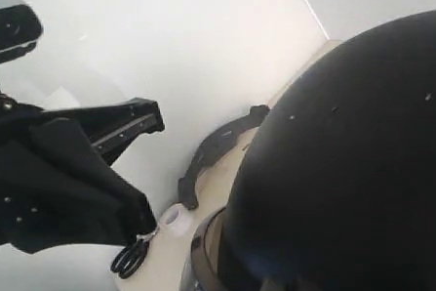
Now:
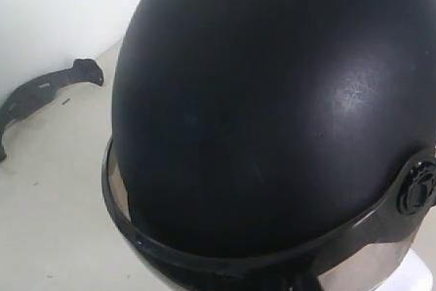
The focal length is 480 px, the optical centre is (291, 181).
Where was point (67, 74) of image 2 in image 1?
[245, 121]
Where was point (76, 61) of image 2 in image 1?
[252, 108]
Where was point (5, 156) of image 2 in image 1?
[197, 204]
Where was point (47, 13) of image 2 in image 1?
[225, 66]
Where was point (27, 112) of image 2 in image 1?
[214, 160]
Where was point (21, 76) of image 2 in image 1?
[208, 128]
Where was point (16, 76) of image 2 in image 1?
[203, 129]
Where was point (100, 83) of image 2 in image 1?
hidden
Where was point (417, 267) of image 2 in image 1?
out of view
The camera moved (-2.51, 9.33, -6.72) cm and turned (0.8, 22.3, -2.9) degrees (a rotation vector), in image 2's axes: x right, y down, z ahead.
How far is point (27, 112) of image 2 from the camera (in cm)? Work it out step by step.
In image 1: (214, 160)
Lens distortion: small
Corrected for the turn = (214, 160) rotated by (-0.8, -22.3, 2.9) degrees = (-1, 154)
Shift in y = 154 - 112 = 42 px
Pixels from centre = 154 - 181 = -27 px
Depth = (focal length × move down - pixels from centre × move ahead) / shift = (480 × 9.33 - (-27) × (-6.72)) / 42 = (4478.4 - 181.44) / 42 = 4296.96 / 42 = 102.3 cm
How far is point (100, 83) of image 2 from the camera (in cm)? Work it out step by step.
In image 1: hidden, so can't triangulate
Depth by eye ≈ 106.4 cm
